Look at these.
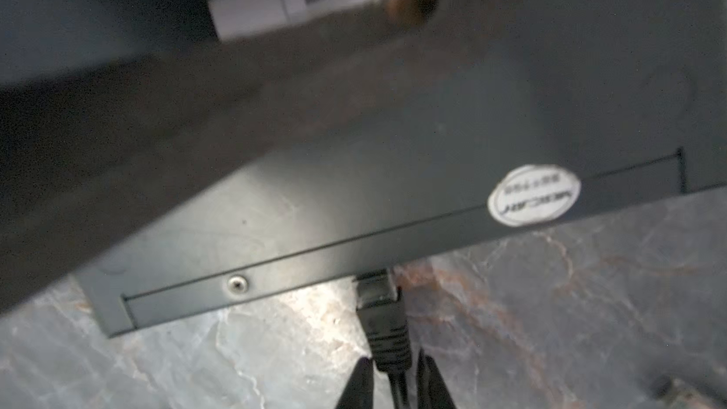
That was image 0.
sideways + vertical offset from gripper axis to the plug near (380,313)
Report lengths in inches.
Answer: The gripper is lined up with the plug near (380,313) once it moves 0.1 inches left and 1.0 inches up.
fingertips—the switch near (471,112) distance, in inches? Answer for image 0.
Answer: The gap between the jaw tips and the switch near (471,112) is about 3.1 inches.
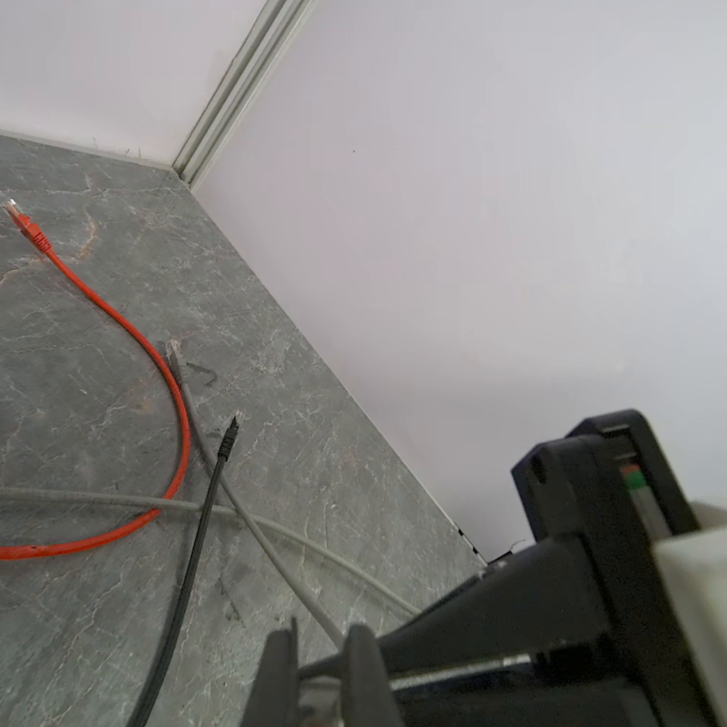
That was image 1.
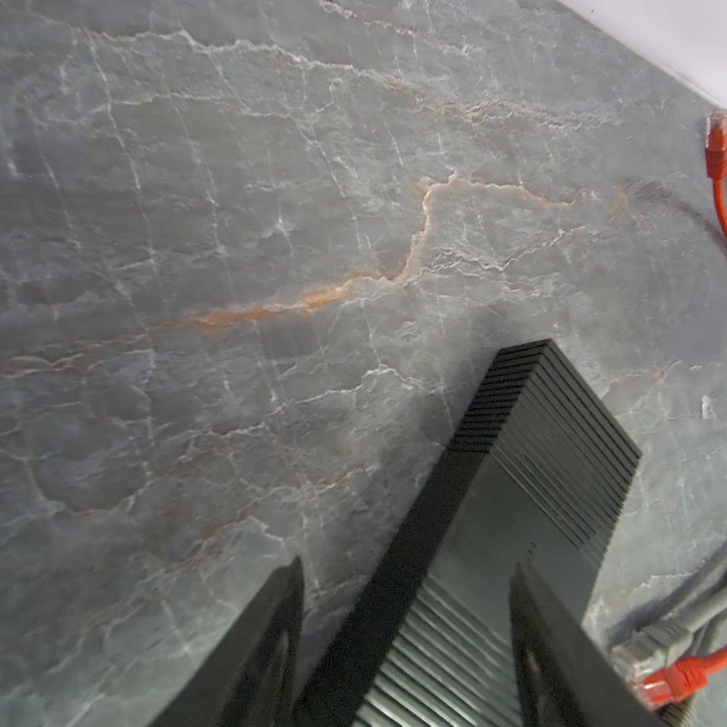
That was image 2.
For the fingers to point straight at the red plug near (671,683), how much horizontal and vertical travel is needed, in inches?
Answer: The lateral and vertical move bringing the gripper in line with the red plug near (671,683) is 4.8 inches right and 4.4 inches down.
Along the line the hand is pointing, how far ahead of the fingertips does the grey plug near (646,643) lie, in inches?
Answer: Only counting the approach direction, the grey plug near (646,643) is forward of the fingertip plane by 1.9 inches.
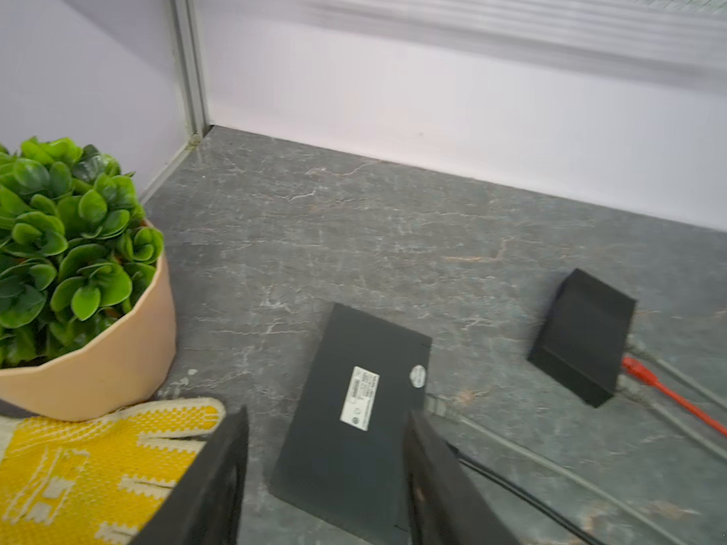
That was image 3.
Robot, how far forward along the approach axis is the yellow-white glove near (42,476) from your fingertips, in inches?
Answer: Counting only the direction the gripper points, the yellow-white glove near (42,476) is ahead of the jaw tips by 3.5 inches.
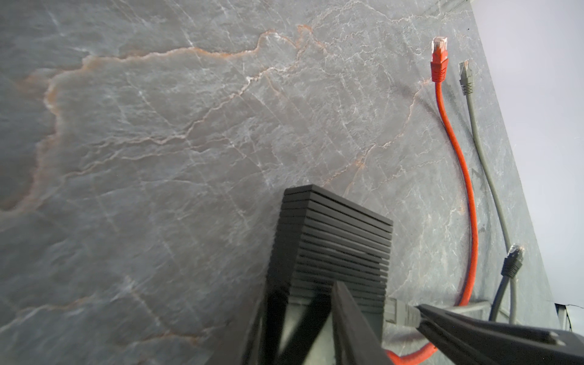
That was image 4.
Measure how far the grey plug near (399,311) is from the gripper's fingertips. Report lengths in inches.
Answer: The grey plug near (399,311) sits 3.1 inches from the gripper's fingertips.
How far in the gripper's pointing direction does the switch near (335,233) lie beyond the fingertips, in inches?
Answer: The approach depth from the fingertips to the switch near (335,233) is about 0.7 inches.
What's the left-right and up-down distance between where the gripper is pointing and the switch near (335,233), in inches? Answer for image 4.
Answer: To line the gripper up with the switch near (335,233), it should move 0.8 inches right and 0.8 inches up.
